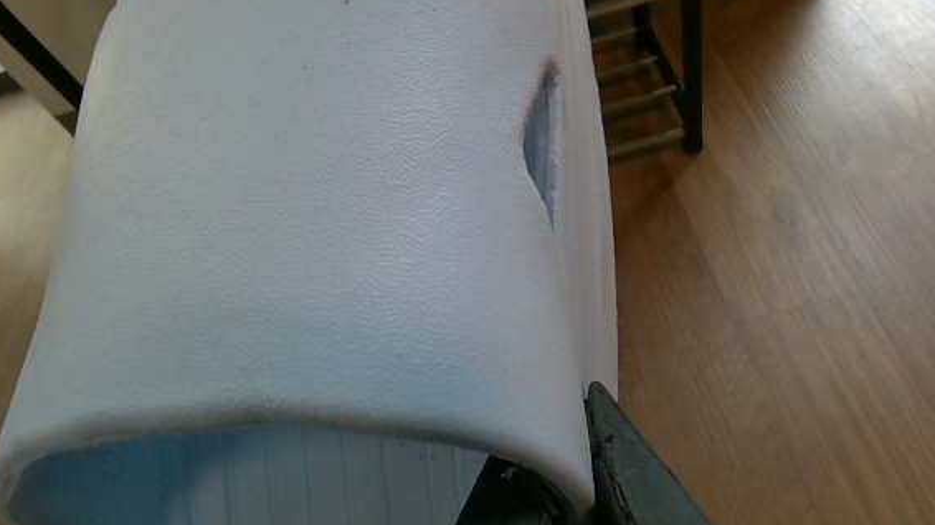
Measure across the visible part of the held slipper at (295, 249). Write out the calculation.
Actual span ≈ 8.2 cm
Edge pixels: (58, 249), (613, 249)
Apparent span = 613 - 58 = 555 px
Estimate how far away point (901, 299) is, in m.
0.56
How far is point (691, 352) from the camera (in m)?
0.58
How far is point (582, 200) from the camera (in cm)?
10.1
